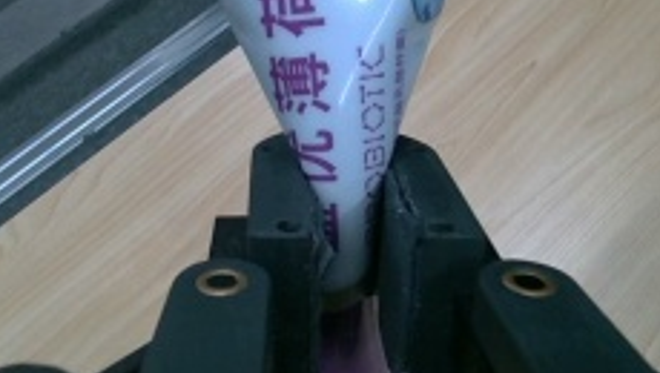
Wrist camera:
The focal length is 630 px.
Estimate depth: the tube near x=334, y=7. Measure in inches. 3.0
From this vantage point, how far off is point x=578, y=190 (inches)? 16.0
Give the depth of point x=274, y=41 relative to the camera. Measure in inches. 3.1
Camera distance of point x=474, y=193 (inches)? 16.1
Point x=282, y=47 is how far from the camera (inches)? 3.1
How much farther than point x=451, y=265 is point x=41, y=18 from the camera (inches)? 51.8
Compute the depth of point x=251, y=236 in camera coordinates. Measure in inches. 3.0
Estimate how far point x=282, y=47 lies from the tube near x=334, y=7 in the physical scene. Measure in inches. 0.3
